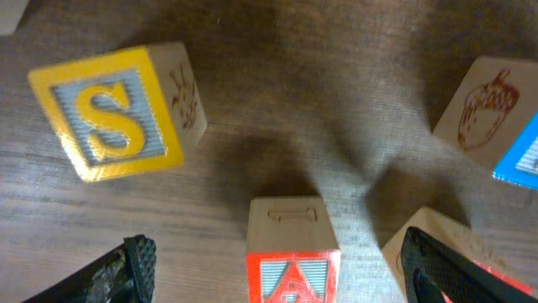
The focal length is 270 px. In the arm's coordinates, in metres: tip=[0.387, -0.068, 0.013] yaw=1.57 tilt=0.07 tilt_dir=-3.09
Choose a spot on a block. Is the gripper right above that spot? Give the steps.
Block: pixel (118, 98)
Where the gripper would land: (266, 248)
Error right in the picture ≈ -0.036 m
Error up in the picture ≈ 0.054 m
Picture right, in the arm's axes = (cos(yaw), sin(yaw)) = (cos(1.57), sin(1.57)) = (0.001, 1.000)
Picture up, in the arm's axes = (-sin(yaw), cos(yaw)) = (-1.000, 0.001)
Move = error right · picture right + error up · picture up = -0.036 · (0.001, 1.000) + 0.054 · (-1.000, 0.001) = (-0.054, -0.036) m
Target = tip + move = (0.387, -0.068) + (-0.054, -0.036) = (0.333, -0.104) m
Distance to move = √((-0.054)² + (-0.036)²) = 0.065 m
Lined up (within 0.02 m)? 0.065 ≥ 0.02, so no
